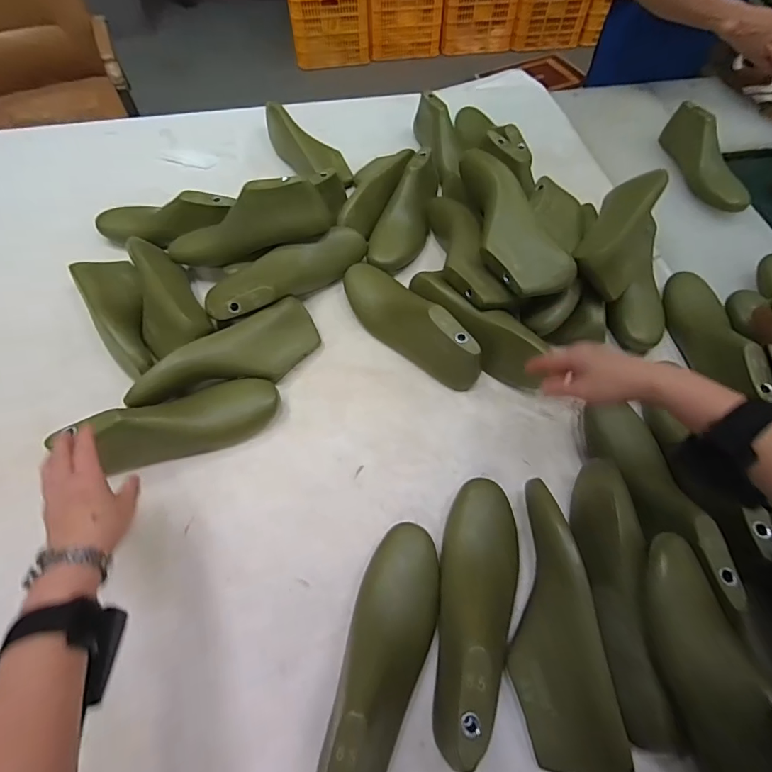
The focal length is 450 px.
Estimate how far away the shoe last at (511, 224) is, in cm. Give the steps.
Edges: (463, 153), (561, 292)
Real size ~ 23.2 cm
Size in pixels = sqrt((561 - 463)**2 + (292 - 153)**2) = 170 px
Distance = focal length * real size / size in pixels = 450 * 23.2 / 170 = 61.4 cm
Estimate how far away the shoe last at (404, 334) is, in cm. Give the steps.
Edges: (342, 278), (480, 373)
Real size ~ 23.6 cm
Size in pixels = sqrt((480 - 342)**2 + (373 - 278)**2) = 168 px
Distance = focal length * real size / size in pixels = 450 * 23.6 / 168 = 63.2 cm
